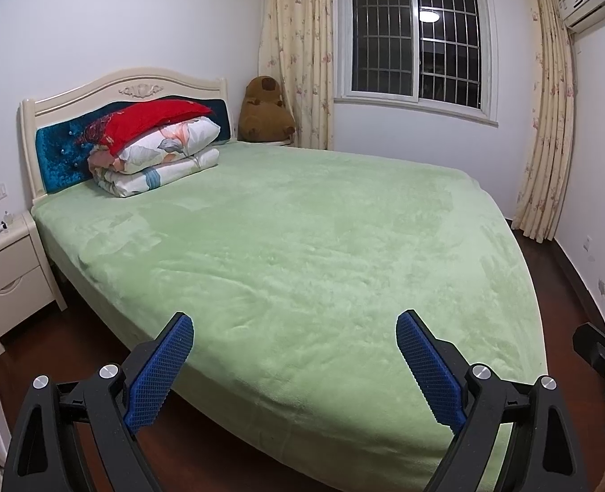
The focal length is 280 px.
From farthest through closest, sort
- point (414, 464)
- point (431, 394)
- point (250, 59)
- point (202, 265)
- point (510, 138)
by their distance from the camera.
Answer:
point (250, 59) > point (510, 138) > point (202, 265) > point (414, 464) > point (431, 394)

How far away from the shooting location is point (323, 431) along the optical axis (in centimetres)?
28.8

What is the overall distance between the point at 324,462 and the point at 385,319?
24.7 centimetres

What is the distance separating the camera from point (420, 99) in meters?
2.102

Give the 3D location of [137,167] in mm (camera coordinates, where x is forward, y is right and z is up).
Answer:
(1043, -743, 351)

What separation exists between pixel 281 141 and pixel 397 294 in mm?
2291

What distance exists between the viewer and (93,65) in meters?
1.057

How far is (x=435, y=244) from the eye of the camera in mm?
650

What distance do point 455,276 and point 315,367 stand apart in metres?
0.368

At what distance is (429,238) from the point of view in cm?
67.8

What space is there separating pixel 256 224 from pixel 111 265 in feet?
1.318

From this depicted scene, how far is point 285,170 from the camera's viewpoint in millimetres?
1340

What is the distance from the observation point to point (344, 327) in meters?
0.399

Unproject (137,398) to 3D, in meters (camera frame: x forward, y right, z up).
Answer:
(0.065, -0.052, -0.049)

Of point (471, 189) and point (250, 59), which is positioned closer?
point (471, 189)

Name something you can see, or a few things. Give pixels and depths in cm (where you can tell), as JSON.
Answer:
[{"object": "nightstand", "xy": [4, 273]}, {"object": "bed", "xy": [294, 255], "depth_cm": 60.0}]

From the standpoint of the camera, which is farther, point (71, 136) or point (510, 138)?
point (510, 138)

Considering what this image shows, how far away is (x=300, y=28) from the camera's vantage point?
79.52 inches
